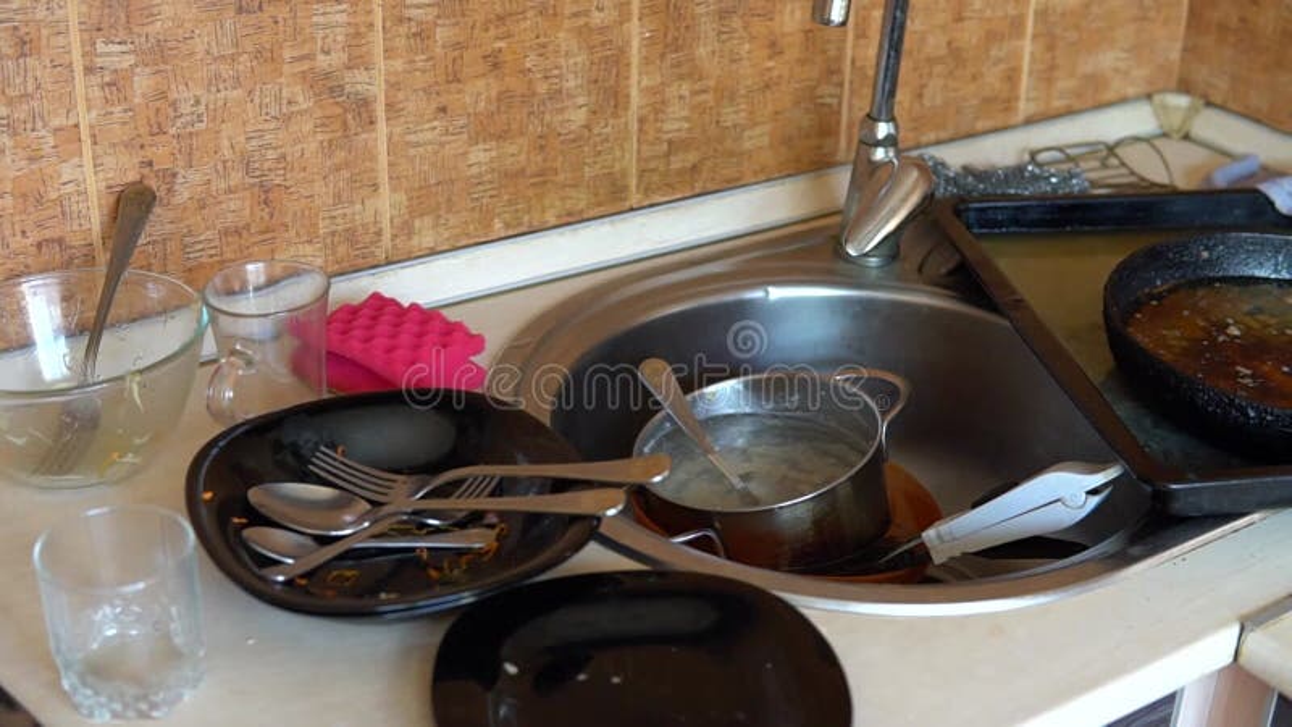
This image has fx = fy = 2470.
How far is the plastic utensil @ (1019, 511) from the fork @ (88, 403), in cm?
55 cm.
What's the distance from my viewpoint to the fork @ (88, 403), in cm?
139 cm.
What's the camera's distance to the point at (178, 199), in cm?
152 cm.
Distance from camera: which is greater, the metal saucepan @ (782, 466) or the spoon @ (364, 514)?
The metal saucepan.
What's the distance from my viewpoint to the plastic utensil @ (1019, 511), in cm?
149 cm.
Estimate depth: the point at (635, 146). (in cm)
171 cm.
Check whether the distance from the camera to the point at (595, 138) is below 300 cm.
Yes.
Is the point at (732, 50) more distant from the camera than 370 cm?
No.
